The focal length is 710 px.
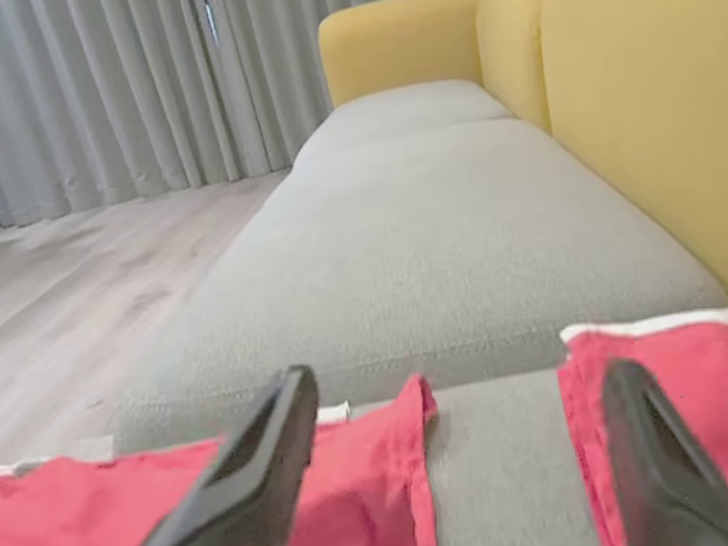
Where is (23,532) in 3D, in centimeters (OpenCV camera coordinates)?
(-16.6, 12.7, 36.0)

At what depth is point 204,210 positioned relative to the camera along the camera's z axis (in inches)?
125.10

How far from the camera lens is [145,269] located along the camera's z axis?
244.1cm

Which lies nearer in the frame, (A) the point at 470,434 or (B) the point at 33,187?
(A) the point at 470,434

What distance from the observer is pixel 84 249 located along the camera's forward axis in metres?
2.942

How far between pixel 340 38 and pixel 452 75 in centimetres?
44.9

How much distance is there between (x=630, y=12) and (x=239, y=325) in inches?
23.28

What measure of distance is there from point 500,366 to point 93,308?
5.942 feet

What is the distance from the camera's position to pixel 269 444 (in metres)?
0.093

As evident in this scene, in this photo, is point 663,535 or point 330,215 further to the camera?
point 330,215

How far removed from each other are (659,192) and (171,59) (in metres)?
3.244

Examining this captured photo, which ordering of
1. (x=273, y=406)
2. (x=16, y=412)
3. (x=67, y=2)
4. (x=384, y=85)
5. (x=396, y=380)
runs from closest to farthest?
(x=273, y=406)
(x=396, y=380)
(x=16, y=412)
(x=384, y=85)
(x=67, y=2)

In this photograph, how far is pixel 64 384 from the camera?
161.3 centimetres

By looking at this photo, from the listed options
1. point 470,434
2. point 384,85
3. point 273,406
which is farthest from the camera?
point 384,85

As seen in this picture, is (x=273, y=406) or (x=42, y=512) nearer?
(x=273, y=406)

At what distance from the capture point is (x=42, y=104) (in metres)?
3.725

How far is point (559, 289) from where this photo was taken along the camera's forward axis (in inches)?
23.34

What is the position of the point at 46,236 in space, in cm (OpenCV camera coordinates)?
(-142.0, -16.0, 343.3)

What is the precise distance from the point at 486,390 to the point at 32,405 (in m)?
1.375

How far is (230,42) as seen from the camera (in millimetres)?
3584

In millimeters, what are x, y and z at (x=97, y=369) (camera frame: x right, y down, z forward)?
(-593, 219, 1672)

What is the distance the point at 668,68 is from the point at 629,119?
0.167 metres

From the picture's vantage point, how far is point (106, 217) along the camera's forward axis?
3.553 m
